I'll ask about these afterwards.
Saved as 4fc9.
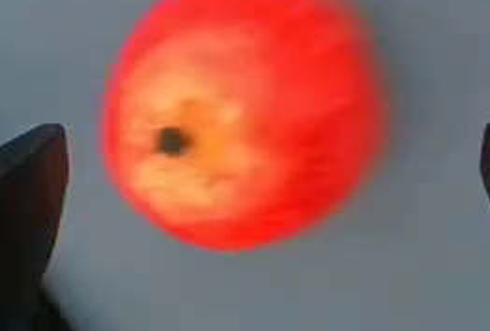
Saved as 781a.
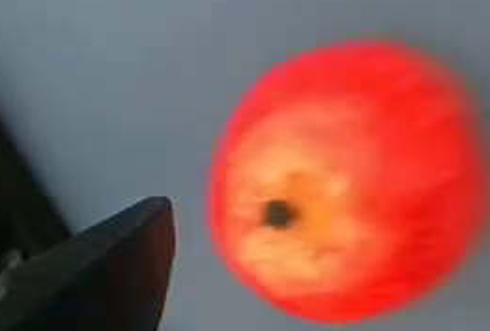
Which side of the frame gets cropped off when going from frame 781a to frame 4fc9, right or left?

left

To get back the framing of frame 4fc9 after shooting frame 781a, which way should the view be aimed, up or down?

down

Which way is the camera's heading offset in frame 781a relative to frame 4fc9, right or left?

left

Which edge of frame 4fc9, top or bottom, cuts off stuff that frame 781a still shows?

top

